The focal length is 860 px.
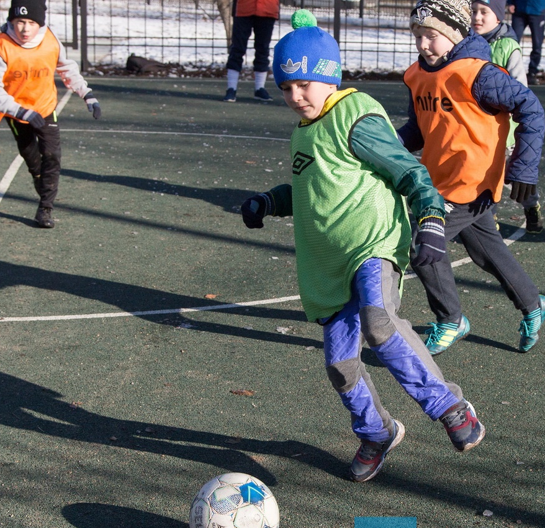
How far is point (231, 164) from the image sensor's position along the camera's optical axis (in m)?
9.89

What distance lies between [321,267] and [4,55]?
4.64 meters

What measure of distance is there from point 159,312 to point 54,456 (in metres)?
1.90

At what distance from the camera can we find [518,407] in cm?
433

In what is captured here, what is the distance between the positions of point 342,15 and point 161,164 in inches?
641

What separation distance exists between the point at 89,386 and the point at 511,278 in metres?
2.44

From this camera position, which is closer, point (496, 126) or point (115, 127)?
point (496, 126)

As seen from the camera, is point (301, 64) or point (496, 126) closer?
point (301, 64)

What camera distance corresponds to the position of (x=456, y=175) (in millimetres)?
4733

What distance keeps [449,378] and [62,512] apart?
7.40 ft

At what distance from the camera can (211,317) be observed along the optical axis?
5.51m

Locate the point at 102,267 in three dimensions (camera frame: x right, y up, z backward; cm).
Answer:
(-128, -3, -648)

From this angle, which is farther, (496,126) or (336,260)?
(496,126)

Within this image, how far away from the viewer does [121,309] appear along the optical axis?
5.66 metres

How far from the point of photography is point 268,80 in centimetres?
1755

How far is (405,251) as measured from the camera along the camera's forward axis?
11.7 ft

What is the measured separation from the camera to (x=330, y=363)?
11.6ft

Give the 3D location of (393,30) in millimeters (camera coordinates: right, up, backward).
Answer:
(3120, 6002, -22379)

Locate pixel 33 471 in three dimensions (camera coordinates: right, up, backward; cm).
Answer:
(-103, -89, -369)

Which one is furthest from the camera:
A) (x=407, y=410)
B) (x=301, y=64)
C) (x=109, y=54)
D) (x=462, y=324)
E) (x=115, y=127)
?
(x=109, y=54)

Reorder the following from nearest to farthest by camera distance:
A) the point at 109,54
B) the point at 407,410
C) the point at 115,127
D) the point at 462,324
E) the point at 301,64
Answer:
the point at 301,64 < the point at 407,410 < the point at 462,324 < the point at 115,127 < the point at 109,54

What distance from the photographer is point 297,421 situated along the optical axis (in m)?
4.17

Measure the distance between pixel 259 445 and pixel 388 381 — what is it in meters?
0.98
